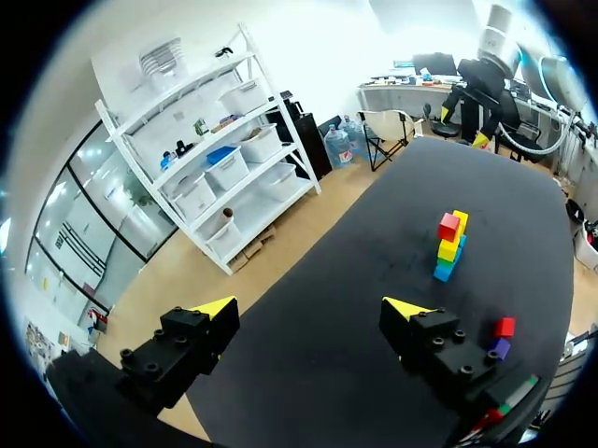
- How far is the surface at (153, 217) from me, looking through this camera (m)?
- 2.279m
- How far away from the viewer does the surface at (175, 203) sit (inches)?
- 42.3in
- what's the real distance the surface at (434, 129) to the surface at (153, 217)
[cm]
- 366.8cm
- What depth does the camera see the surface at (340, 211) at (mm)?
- 1600mm
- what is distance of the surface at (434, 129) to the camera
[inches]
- 54.4in
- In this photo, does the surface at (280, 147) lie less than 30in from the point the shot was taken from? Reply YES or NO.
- NO
